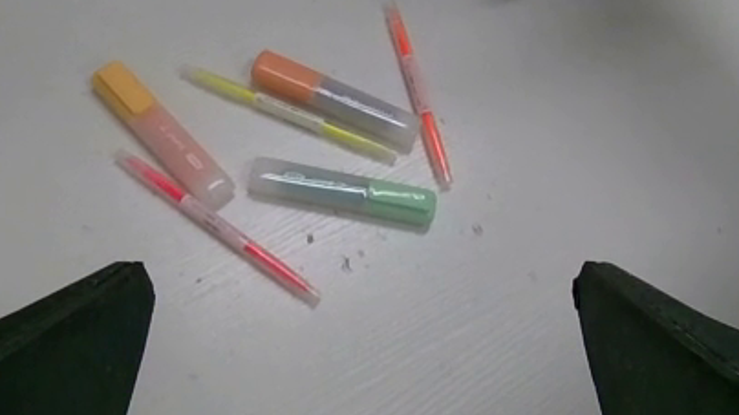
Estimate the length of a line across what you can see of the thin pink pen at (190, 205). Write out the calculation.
True size ≈ 15.1 cm
Opposite edges: (119, 153), (319, 300)
Size in pixels = √((319 − 119)² + (300 − 153)²) = 248 px
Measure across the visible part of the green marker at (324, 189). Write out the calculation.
True size ≈ 11.6 cm
Opposite edges: (250, 175), (433, 211)
Size in pixels = √((433 − 250)² + (211 − 175)²) = 187 px
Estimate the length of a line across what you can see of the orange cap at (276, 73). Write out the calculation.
True size ≈ 4.2 cm
Opposite edges: (255, 64), (313, 91)
Size in pixels = √((313 − 255)² + (91 − 64)²) = 64 px
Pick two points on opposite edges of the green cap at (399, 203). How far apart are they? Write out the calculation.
True size ≈ 4.2 cm
Opposite edges: (367, 197), (433, 210)
Size in pixels = √((433 − 367)² + (210 − 197)²) = 67 px
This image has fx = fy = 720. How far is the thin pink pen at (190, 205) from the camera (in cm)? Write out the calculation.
Depth = focal length × true size ÷ size in pixels = 720 × 15.1 ÷ 248 = 43.8 cm
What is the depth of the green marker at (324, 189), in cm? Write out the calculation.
Depth = focal length × true size ÷ size in pixels = 720 × 11.6 ÷ 187 = 44.7 cm
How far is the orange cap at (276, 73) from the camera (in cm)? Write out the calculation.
Depth = focal length × true size ÷ size in pixels = 720 × 4.2 ÷ 64 = 47.2 cm
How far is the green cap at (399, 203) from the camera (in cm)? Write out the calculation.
Depth = focal length × true size ÷ size in pixels = 720 × 4.2 ÷ 67 = 45.1 cm
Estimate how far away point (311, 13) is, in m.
0.513
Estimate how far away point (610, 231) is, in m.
0.482
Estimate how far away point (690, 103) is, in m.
0.546
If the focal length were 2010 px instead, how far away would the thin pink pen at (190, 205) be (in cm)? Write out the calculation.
Depth = focal length × true size ÷ size in pixels = 2010 × 15.1 ÷ 248 = 122.4 cm
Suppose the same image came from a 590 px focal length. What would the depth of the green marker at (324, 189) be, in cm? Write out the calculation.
Depth = focal length × true size ÷ size in pixels = 590 × 11.6 ÷ 187 = 36.6 cm
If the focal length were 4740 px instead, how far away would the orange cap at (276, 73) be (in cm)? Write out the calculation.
Depth = focal length × true size ÷ size in pixels = 4740 × 4.2 ÷ 64 = 311.1 cm
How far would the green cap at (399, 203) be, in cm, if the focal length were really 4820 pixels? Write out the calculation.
Depth = focal length × true size ÷ size in pixels = 4820 × 4.2 ÷ 67 = 302.1 cm
